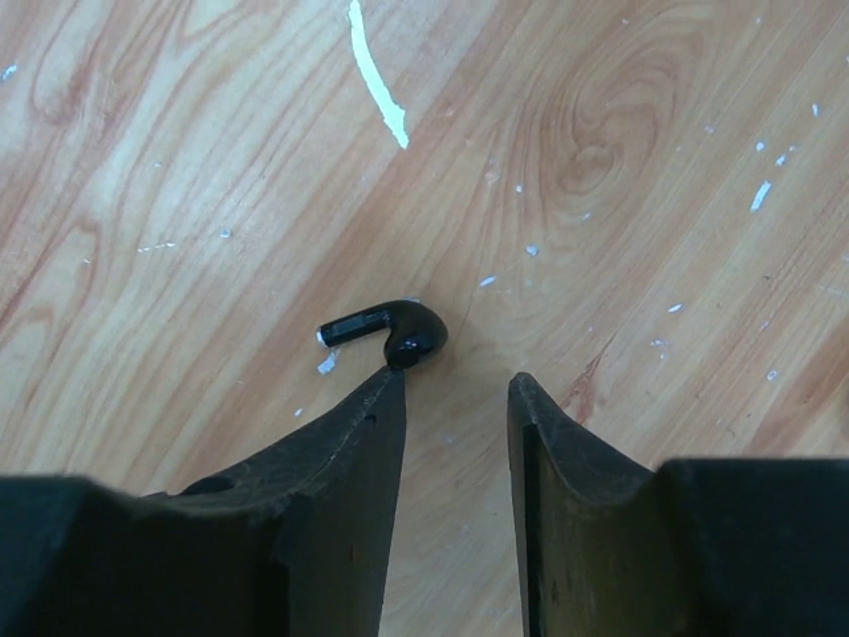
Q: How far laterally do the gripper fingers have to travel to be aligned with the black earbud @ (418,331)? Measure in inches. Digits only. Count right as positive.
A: -0.3
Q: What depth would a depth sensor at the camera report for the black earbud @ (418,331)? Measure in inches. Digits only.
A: 5.7
